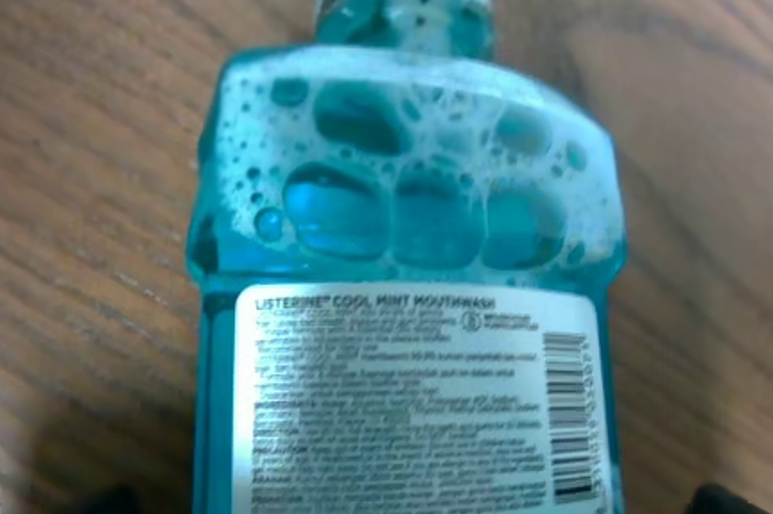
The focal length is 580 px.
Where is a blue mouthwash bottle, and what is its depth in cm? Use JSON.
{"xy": [409, 248], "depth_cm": 8.0}
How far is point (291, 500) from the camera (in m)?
0.071
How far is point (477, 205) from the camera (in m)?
0.084
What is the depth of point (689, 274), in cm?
14.9
